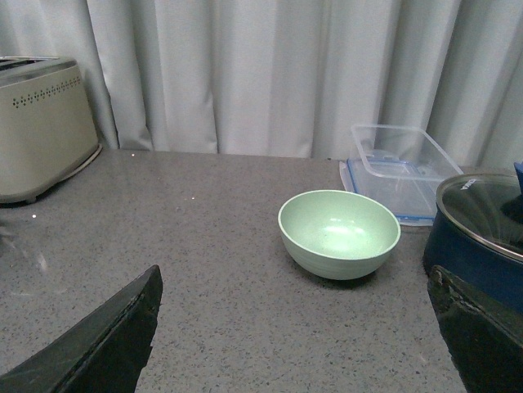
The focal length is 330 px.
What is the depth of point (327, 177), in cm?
59.8
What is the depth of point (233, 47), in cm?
57.6
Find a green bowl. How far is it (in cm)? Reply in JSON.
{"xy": [340, 235], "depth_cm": 42.4}
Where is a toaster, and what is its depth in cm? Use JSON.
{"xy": [47, 133], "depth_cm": 52.8}
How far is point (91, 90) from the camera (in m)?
0.645
